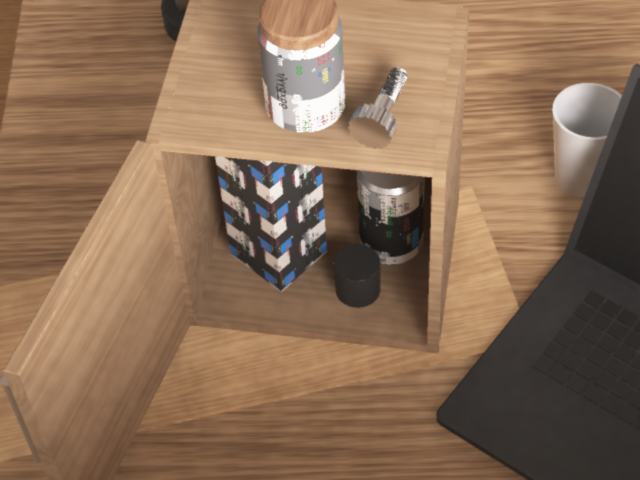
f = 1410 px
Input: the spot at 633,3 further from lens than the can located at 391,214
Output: Yes
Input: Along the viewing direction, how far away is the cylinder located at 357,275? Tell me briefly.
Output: Roughly 139 centimeters.
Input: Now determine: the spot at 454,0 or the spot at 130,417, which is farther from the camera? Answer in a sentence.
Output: I'd go with the spot at 454,0.
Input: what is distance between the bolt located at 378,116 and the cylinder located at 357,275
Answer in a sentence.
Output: They're about 26 centimeters apart.
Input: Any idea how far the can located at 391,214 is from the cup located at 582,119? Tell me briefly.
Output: 26 centimeters or so.
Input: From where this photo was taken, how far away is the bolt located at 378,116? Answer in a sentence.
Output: The depth is 116 centimeters.
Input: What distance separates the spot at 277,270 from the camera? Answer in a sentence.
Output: I'd say 141 centimeters.
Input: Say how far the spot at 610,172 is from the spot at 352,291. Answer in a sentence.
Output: My estimate is 28 centimeters.
